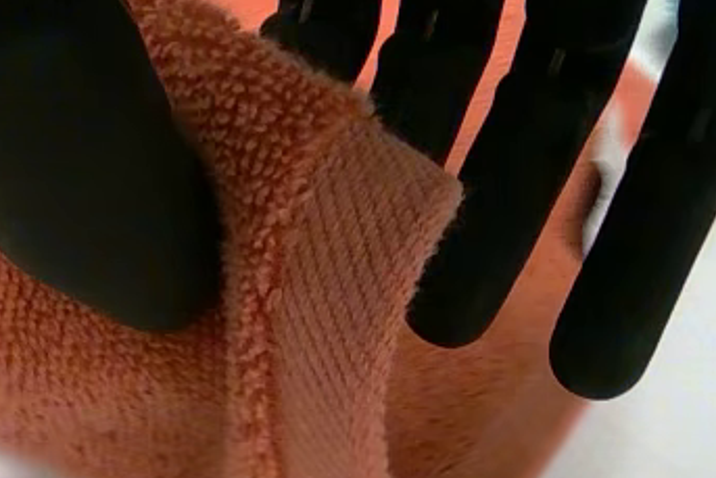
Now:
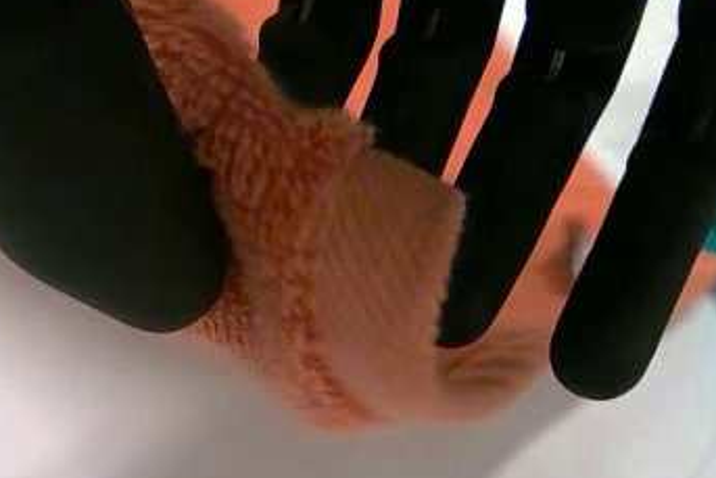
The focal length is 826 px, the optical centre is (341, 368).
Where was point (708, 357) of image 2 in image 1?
out of view
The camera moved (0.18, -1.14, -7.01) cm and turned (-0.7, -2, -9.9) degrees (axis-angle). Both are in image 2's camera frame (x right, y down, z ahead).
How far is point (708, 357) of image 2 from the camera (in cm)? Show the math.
Match in image 1: out of view, so can't triangulate
Estimated depth ≈ 30.1 cm
